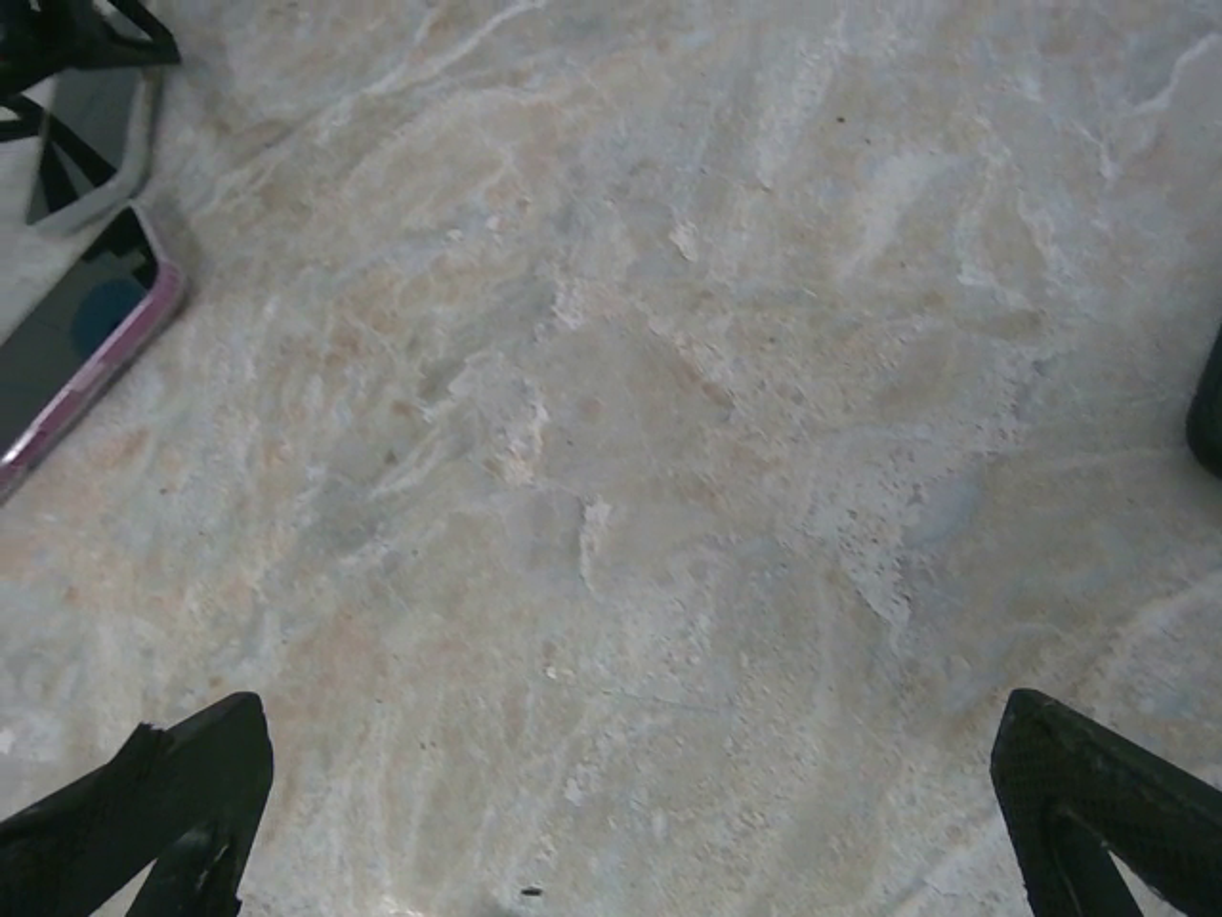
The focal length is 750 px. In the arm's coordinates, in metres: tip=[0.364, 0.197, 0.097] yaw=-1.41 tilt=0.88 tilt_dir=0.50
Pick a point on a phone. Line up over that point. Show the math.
Phone: pixel (117, 297)
Where the gripper would land: (780, 736)
Error right in the image ~ -0.261 m
Error up in the image ~ 0.174 m
Image right, in the arm's axes = (cos(yaw), sin(yaw)) = (cos(-1.41), sin(-1.41)) = (0.160, -0.987)
Image up, in the arm's axes = (-sin(yaw), cos(yaw)) = (0.987, 0.160)
Move = error right * image right + error up * image up = -0.261 * (0.160, -0.987) + 0.174 * (0.987, 0.160) = (0.130, 0.285) m
Target = tip + move = (0.364, 0.197) + (0.130, 0.285) = (0.494, 0.482) m
Length of the move = sqrt(0.130**2 + 0.285**2) = 0.313 m
Lined up already (within 0.02 m)? 0.313 >= 0.02, so no
